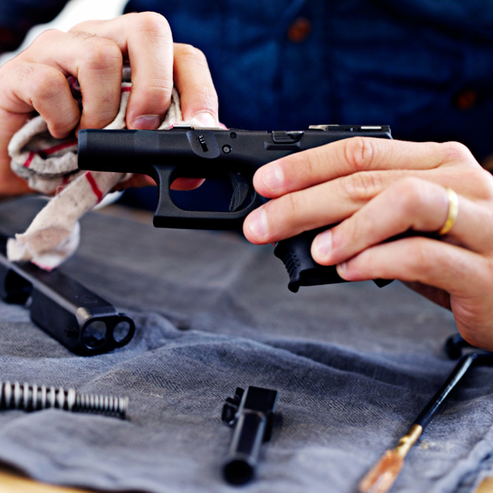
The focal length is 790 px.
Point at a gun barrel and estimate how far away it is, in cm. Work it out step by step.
Location: (245, 448)
Opposite edges: (233, 484), (256, 412)
Span in pixels = sqrt((256 - 233)**2 + (484 - 412)**2) = 76 px
Real span ~ 3.1 cm
Depth = focal length * real span / span in pixels = 790 * 3.1 / 76 = 32.2 cm
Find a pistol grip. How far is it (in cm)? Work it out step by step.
Location: (306, 263)
Opposite edges: (275, 246), (381, 287)
Span in pixels = sqrt((381 - 275)**2 + (287 - 246)**2) = 114 px
Real span ~ 6.0 cm
Depth = focal length * real span / span in pixels = 790 * 6.0 / 114 = 41.6 cm
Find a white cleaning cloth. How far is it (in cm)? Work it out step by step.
Location: (62, 182)
Opposite edges: (20, 259), (128, 72)
Span in pixels = sqrt((128 - 20)**2 + (259 - 72)**2) = 216 px
Real span ~ 13.1 cm
Depth = focal length * real span / span in pixels = 790 * 13.1 / 216 = 47.9 cm
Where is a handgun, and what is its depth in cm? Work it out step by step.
Location: (220, 164)
Opposite edges: (79, 139), (387, 281)
Span in pixels = sqrt((387 - 79)**2 + (281 - 139)**2) = 339 px
Real span ~ 18.1 cm
Depth = focal length * real span / span in pixels = 790 * 18.1 / 339 = 42.2 cm
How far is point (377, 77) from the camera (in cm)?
67.8
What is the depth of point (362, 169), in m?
0.410
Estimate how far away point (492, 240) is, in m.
0.391
